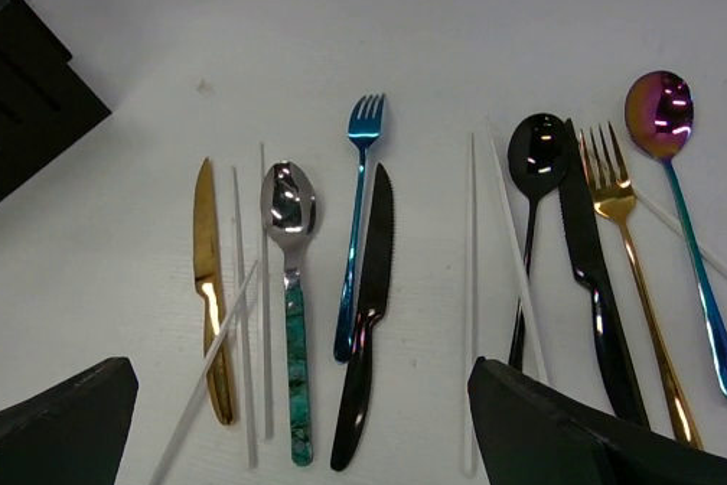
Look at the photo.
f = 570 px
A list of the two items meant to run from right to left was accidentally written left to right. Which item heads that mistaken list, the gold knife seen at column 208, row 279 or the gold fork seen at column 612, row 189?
The gold knife.
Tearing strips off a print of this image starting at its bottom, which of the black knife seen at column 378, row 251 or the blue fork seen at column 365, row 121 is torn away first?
The black knife.
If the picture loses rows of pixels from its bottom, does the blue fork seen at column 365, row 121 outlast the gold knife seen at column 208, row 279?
Yes.
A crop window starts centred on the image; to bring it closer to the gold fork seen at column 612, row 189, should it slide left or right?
Right.
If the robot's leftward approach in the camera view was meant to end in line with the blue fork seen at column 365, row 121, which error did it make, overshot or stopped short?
Overshot.
